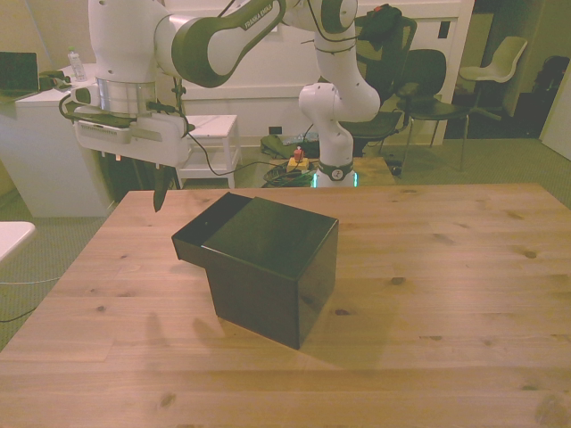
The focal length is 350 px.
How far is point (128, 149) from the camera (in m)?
0.580
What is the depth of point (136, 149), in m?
0.576
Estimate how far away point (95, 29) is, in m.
0.485
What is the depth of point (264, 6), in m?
0.580
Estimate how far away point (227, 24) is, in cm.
52.1
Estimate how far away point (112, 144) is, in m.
0.585
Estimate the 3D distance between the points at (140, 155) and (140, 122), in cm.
5.5
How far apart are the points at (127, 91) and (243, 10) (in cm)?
22.0
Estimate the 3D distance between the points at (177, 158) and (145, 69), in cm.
14.0
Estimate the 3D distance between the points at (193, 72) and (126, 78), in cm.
9.8
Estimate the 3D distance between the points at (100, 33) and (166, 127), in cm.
14.8
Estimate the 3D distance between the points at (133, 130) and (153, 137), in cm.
3.8
